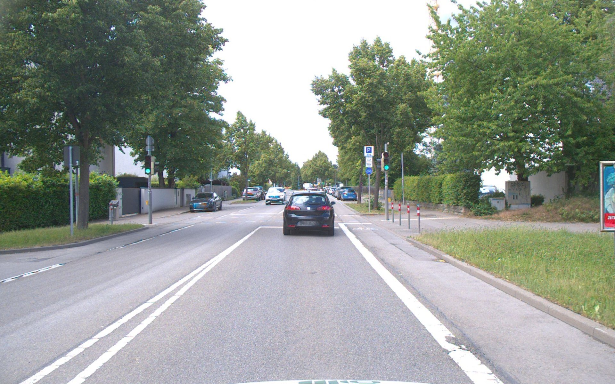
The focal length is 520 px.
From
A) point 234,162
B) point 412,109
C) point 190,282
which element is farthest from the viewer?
point 234,162

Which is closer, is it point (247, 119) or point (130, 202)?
point (130, 202)

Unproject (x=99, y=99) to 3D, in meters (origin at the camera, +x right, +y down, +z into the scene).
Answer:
(-6.83, -2.76, 16.61)

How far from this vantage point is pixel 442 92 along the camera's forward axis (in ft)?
87.3

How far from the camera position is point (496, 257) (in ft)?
32.8

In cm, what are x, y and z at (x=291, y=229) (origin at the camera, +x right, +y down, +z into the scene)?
(-66, 125, 1648)

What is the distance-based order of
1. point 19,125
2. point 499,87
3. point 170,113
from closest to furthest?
point 19,125 < point 499,87 < point 170,113

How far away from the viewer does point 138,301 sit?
709cm

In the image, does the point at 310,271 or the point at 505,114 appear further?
the point at 505,114

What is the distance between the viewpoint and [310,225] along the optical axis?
16.2m

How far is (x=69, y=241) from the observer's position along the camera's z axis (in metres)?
15.4

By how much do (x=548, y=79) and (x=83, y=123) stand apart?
59.0 ft

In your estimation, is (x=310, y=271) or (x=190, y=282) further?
(x=310, y=271)

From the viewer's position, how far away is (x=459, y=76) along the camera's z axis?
24.1 m

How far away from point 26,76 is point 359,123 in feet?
72.9

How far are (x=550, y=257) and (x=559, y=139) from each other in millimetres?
15084

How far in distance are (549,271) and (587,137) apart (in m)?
19.4

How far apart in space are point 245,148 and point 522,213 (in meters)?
42.2

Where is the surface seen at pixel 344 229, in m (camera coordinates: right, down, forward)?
(1.24, 1.50, 19.90)

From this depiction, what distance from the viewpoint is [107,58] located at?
16532 millimetres

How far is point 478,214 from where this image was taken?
2490cm

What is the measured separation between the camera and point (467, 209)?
25.7 metres

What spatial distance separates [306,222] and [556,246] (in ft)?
25.0
